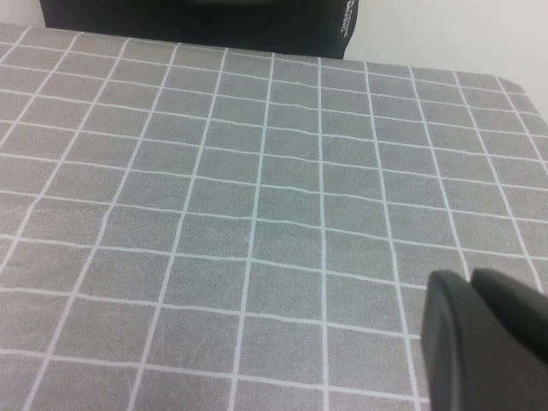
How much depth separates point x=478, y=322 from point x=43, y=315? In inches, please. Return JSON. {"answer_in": 10}
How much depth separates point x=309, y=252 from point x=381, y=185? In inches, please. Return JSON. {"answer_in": 3}
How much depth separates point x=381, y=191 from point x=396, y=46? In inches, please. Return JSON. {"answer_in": 11}
